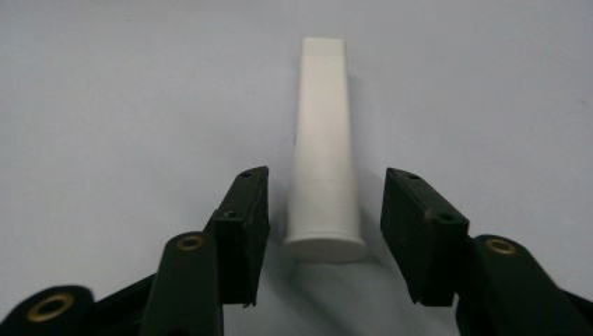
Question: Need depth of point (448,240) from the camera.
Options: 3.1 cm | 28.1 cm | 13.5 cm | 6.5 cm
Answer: 6.5 cm

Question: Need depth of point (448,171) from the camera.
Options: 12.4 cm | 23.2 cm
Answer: 12.4 cm

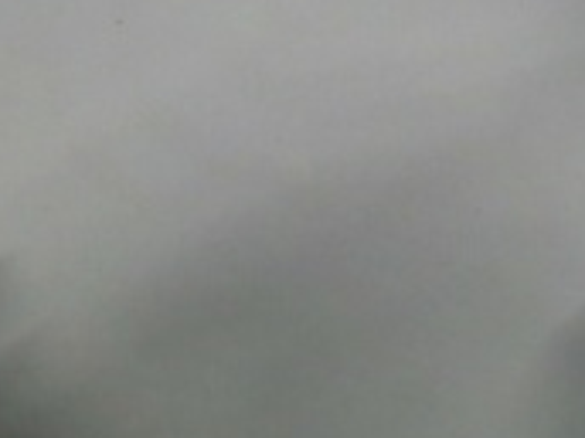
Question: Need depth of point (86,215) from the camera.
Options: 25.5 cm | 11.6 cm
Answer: 11.6 cm

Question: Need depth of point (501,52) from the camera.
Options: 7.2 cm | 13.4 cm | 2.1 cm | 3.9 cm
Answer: 13.4 cm

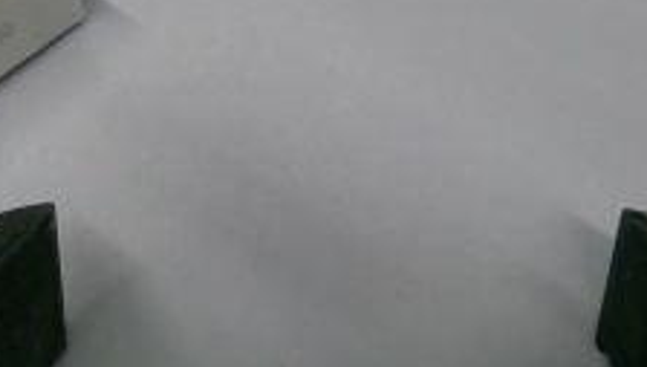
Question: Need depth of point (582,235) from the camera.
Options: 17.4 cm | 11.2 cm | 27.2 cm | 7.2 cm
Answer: 11.2 cm

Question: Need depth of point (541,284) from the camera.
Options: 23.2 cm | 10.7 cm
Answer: 10.7 cm

